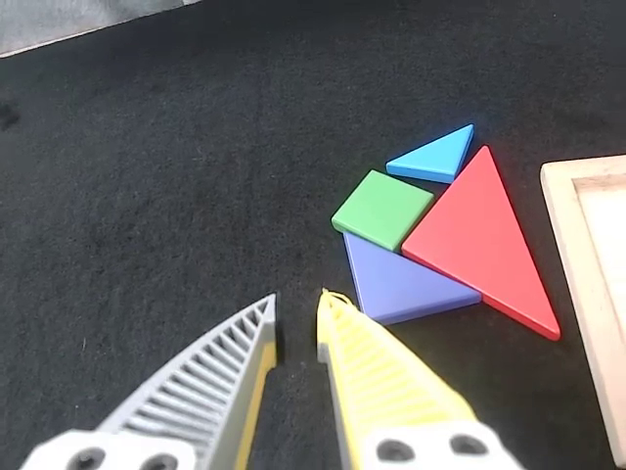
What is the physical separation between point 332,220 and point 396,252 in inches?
1.64

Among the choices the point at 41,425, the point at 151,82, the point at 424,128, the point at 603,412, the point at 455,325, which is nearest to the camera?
the point at 603,412

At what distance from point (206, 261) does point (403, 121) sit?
0.434 feet

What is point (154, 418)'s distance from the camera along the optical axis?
0.280ft

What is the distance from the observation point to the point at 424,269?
0.19 m

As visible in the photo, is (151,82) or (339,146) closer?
(339,146)

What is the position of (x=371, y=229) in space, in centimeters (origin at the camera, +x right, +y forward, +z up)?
(3.1, 20.2, 0.0)

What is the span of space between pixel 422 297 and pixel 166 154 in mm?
188

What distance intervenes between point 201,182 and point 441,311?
0.509 feet

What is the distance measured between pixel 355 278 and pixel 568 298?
0.08 meters

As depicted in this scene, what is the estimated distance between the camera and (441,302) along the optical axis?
0.18 meters

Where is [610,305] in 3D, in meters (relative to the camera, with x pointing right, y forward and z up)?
(0.115, 0.166, -0.028)

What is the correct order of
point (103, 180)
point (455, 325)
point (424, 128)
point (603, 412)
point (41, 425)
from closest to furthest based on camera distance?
point (603, 412) < point (455, 325) < point (41, 425) < point (424, 128) < point (103, 180)

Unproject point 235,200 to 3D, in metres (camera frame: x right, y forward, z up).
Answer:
(-0.038, 0.251, 0.017)

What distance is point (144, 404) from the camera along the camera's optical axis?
86mm

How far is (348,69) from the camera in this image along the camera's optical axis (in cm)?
28.5

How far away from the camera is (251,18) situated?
1.139 feet

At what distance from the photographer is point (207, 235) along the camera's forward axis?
0.24 m

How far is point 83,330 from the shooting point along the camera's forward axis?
9.05 inches

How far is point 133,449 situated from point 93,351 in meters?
0.17

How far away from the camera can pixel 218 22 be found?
35.6 cm

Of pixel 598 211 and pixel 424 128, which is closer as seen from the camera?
pixel 598 211
